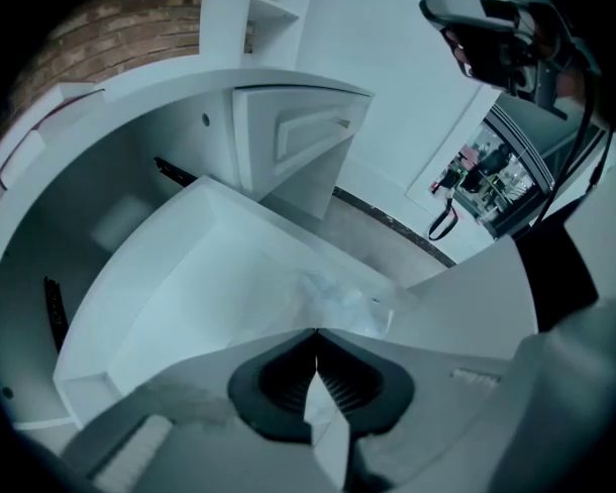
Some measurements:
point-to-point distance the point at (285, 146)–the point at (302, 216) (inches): 32
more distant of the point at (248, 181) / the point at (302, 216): point at (302, 216)
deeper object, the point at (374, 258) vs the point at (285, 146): point at (374, 258)
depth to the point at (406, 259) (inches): 41
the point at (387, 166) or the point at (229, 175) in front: point at (229, 175)
